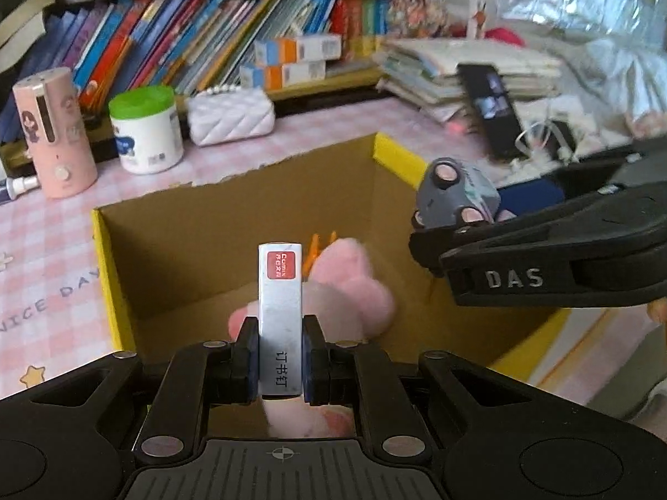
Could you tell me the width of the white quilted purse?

about 5.0 in

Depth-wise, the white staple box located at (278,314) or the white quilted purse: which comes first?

the white staple box

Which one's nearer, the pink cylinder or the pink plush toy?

the pink plush toy

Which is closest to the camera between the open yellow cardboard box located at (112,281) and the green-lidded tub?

the open yellow cardboard box

